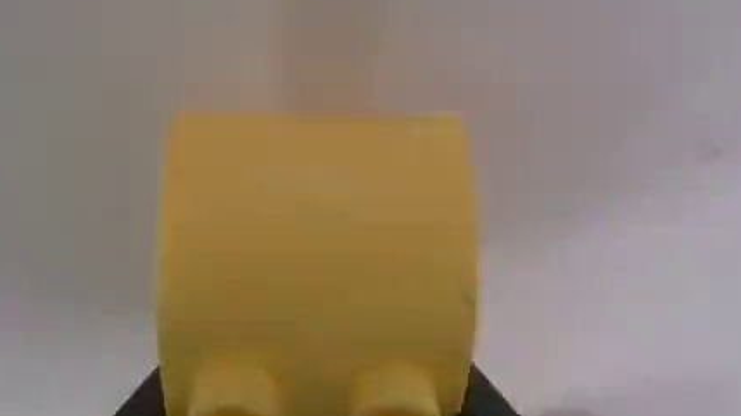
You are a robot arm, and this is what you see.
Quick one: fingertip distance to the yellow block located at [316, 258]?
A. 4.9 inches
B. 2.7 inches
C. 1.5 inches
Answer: C. 1.5 inches
